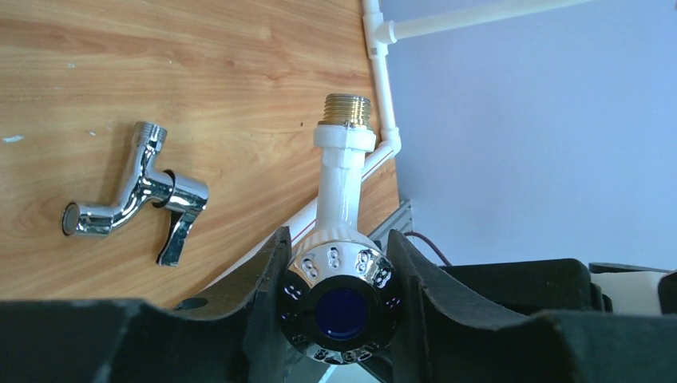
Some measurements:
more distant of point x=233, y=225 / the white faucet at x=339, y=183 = point x=233, y=225
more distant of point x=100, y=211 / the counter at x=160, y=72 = the counter at x=160, y=72
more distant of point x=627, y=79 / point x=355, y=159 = point x=627, y=79
